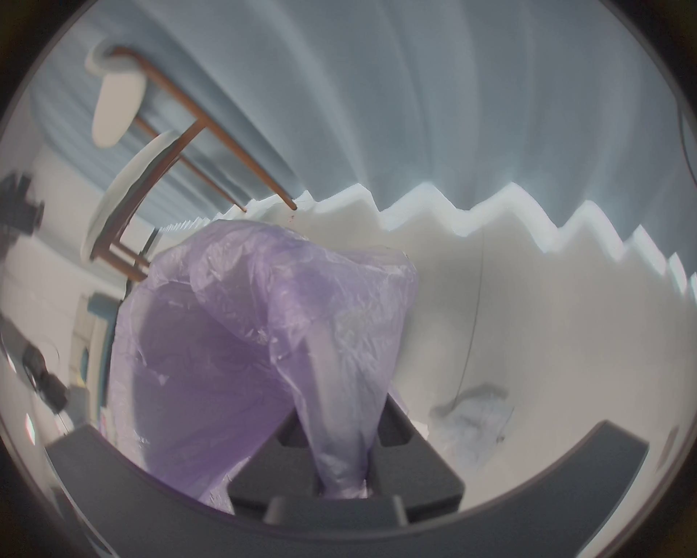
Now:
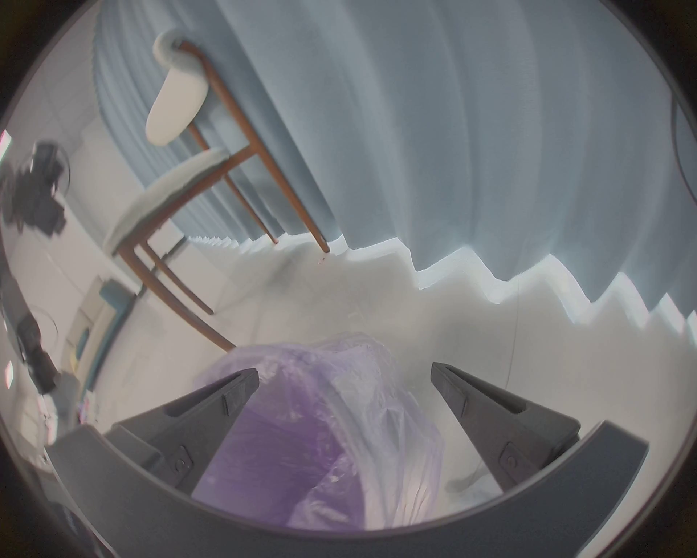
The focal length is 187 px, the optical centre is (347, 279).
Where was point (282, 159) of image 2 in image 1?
[232, 126]
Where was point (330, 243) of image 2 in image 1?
[296, 200]
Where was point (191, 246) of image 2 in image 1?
[164, 236]
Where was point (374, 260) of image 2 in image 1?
[341, 209]
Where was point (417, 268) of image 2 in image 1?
[380, 209]
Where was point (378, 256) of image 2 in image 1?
[344, 205]
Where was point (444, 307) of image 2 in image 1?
[410, 243]
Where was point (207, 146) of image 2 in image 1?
[156, 133]
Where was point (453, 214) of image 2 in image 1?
[407, 151]
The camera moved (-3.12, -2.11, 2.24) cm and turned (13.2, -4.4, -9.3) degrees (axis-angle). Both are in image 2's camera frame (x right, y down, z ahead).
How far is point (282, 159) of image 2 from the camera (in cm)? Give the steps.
Match in image 1: (232, 126)
Lens distortion: too large to triangulate
Depth by eye ≈ 42.1 cm
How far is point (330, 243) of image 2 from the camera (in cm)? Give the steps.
Match in image 1: (296, 200)
Lens distortion: small
Corrected for the turn = (296, 200) rotated by (-13.2, 4.4, 9.3) degrees = (323, 242)
Parallax in x = 323 - 330 = -7 px, too small to triangulate
Depth by eye ≈ 63.8 cm
